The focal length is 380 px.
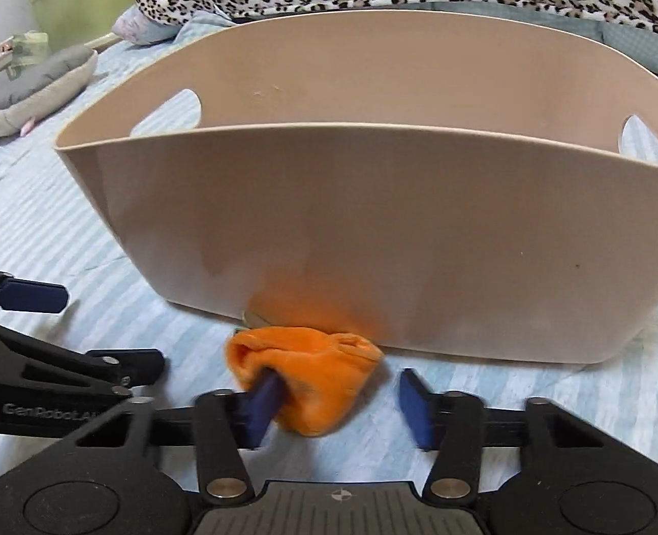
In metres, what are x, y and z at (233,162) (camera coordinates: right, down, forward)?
(-0.027, -0.030, 0.102)

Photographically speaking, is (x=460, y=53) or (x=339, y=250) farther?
(x=460, y=53)

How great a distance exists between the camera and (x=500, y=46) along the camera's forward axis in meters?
0.212

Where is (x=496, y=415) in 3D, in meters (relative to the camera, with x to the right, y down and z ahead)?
(0.041, 0.037, 0.083)

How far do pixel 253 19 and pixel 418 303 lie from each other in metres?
0.798

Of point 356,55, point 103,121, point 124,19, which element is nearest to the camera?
point 103,121

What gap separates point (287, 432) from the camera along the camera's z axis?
5.98 inches

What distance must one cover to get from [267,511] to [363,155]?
7.8cm

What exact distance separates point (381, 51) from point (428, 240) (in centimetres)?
20.3

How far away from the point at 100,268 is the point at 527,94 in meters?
0.332

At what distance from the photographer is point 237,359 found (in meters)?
0.137

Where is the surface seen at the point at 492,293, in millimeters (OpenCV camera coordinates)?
(55, 8, 119)

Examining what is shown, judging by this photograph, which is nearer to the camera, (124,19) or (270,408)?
(270,408)

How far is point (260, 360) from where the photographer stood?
135 mm

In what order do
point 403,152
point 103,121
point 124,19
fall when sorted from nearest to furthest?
point 403,152 → point 103,121 → point 124,19

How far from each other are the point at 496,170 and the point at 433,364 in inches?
4.17

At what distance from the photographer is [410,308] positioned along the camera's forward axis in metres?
0.137

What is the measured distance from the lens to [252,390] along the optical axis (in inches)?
4.32

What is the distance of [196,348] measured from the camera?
18.7 centimetres

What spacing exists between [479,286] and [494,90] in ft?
0.630

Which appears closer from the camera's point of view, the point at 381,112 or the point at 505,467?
the point at 505,467

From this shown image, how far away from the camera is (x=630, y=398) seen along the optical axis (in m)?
0.132

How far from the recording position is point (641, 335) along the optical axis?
0.500ft
